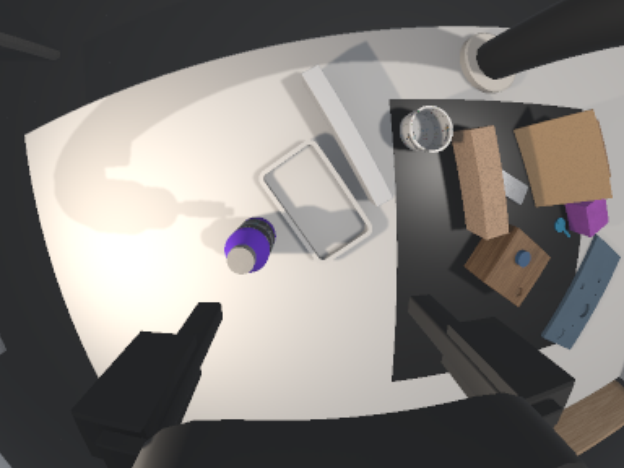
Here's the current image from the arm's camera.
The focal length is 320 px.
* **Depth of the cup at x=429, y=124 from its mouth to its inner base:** 51 mm
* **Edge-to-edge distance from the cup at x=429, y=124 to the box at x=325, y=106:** 53 mm
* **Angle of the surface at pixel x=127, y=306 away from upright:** 90 degrees
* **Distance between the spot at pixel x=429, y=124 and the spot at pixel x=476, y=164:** 89 mm
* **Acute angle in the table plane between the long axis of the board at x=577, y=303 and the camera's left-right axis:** 64 degrees
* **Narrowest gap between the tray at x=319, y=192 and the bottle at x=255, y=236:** 23 mm
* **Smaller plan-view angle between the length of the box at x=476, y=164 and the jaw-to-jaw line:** 76 degrees
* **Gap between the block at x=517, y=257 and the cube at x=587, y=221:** 103 mm
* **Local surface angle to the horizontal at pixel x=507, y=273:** 0 degrees
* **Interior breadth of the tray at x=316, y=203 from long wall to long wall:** 76 mm
